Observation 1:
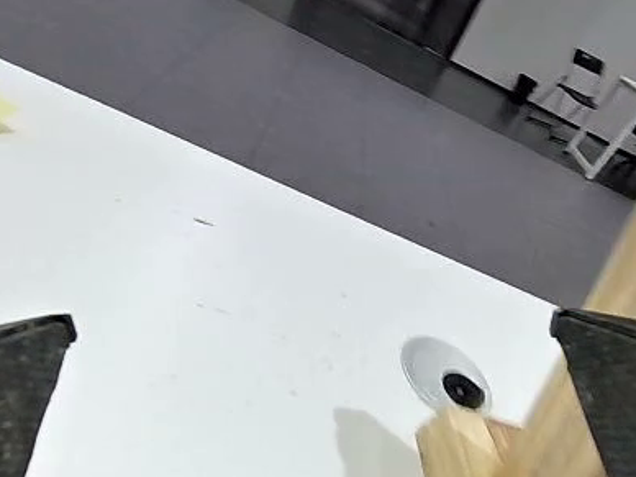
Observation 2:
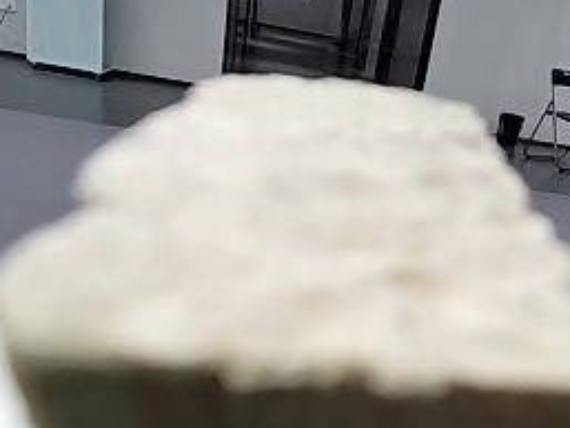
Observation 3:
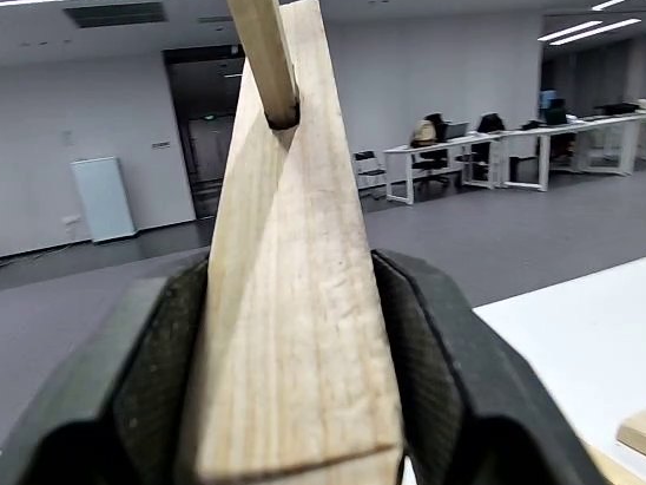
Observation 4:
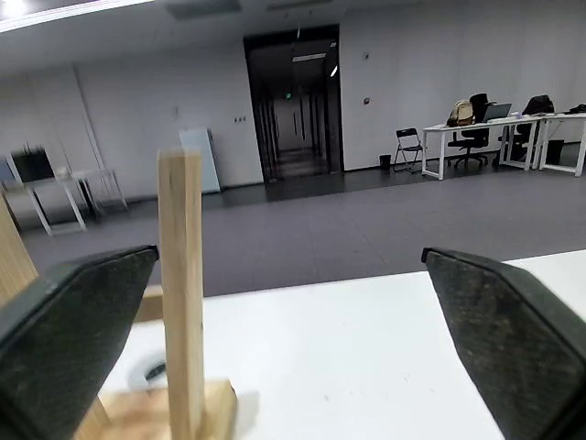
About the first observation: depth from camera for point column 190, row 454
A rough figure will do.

19 centimeters.

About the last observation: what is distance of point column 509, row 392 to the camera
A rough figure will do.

6 centimeters.

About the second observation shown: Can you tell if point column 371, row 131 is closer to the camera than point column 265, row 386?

Nope.

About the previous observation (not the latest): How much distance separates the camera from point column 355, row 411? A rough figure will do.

7 centimeters.

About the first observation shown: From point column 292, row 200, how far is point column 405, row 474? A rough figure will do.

23 centimeters.

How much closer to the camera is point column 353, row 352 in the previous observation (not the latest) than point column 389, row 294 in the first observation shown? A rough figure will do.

27 centimeters.

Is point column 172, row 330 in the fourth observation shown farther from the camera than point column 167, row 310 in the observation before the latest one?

Yep.

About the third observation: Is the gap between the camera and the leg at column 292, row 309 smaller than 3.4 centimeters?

Nope.

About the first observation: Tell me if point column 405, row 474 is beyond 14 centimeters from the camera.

Yep.

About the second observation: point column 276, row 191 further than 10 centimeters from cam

Nope.

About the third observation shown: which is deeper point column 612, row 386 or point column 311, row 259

Point column 612, row 386.

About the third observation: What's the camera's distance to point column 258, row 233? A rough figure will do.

9 centimeters.

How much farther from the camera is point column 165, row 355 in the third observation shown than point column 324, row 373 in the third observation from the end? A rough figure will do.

3 centimeters.

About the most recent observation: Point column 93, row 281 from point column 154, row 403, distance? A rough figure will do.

27 centimeters.

